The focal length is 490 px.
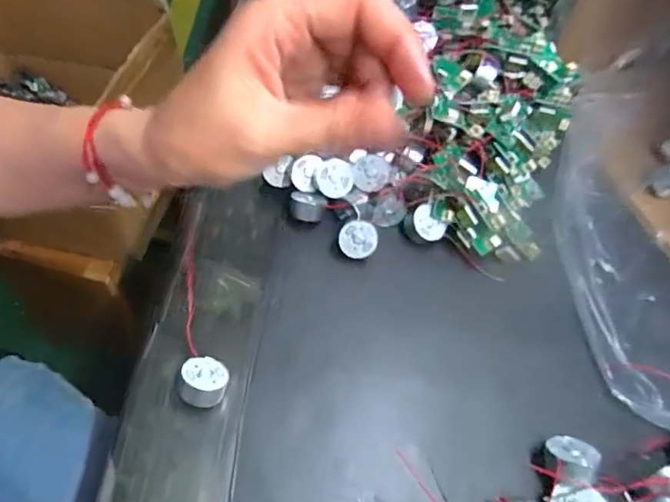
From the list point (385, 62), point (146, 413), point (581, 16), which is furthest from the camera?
point (581, 16)

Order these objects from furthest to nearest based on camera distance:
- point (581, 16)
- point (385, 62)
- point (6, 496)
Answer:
point (581, 16)
point (6, 496)
point (385, 62)

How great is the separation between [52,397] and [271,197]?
0.802 ft

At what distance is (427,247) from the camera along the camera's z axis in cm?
32.8

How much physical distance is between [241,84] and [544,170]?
27.1 cm

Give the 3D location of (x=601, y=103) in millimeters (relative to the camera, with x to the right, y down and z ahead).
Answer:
(200, -111, 404)

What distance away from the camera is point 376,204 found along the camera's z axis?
1.057 feet

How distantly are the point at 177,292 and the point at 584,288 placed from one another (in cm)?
25.5

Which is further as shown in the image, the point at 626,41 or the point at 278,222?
the point at 626,41

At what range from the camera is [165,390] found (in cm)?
24.9

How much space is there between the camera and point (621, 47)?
0.439 m

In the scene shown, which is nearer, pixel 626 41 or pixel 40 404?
pixel 40 404

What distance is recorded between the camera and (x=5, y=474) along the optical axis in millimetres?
311

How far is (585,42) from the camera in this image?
43.5cm

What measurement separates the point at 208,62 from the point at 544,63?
10.56 inches

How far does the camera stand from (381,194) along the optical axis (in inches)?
12.69

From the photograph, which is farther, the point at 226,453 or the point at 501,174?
the point at 501,174

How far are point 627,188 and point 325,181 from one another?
0.217 meters

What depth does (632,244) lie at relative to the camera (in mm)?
347

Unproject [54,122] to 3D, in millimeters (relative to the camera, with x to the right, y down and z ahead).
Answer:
(-147, -67, 248)

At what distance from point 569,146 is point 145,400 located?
34.7 centimetres

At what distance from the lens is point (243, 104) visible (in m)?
0.193

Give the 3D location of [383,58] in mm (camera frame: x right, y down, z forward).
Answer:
(17, -71, 189)
